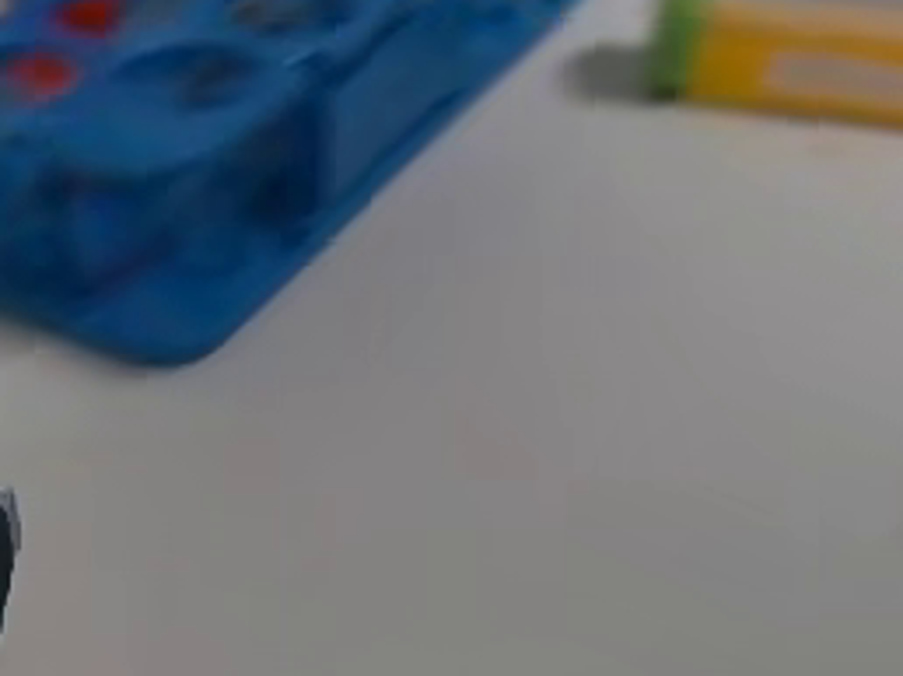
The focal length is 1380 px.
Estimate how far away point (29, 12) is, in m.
0.29
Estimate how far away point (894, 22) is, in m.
0.34
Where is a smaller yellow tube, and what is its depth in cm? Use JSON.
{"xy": [764, 43], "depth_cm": 33.8}
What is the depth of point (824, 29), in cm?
33.4
